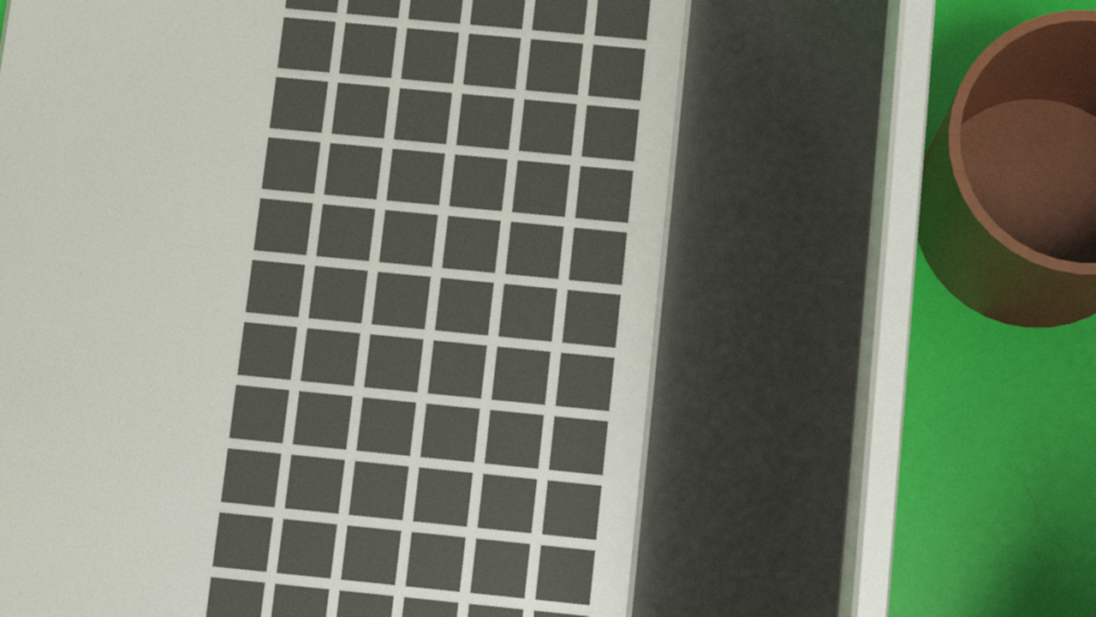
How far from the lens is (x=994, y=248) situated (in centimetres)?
61.1

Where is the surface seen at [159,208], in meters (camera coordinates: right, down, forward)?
(-0.117, -0.030, 0.685)

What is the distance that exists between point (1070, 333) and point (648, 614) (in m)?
0.158

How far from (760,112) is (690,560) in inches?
4.66

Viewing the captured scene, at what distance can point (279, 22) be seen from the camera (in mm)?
695

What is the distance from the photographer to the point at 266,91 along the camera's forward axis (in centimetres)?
69.1

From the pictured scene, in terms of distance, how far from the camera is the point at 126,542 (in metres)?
0.667

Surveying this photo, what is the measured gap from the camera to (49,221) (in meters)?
0.686

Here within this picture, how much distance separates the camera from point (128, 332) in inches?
26.72

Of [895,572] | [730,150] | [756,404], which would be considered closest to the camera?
[756,404]

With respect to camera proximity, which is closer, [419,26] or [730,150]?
[730,150]

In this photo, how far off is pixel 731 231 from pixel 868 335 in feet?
0.395

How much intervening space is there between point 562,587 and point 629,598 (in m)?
0.020

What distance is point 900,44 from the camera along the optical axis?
19.43 inches

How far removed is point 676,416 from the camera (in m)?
0.631

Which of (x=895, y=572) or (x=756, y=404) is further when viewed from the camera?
(x=895, y=572)

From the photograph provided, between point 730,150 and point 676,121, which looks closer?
point 730,150

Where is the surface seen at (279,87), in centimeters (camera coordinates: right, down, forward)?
(-8.2, -6.7, 69.0)

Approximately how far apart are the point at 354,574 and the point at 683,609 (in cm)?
11.3

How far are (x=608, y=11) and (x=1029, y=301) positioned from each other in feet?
0.507

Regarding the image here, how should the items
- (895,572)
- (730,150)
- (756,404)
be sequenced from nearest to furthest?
(756,404)
(730,150)
(895,572)

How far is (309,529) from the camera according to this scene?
0.665 m

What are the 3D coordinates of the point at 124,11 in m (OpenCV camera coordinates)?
(-0.130, -0.091, 0.697)
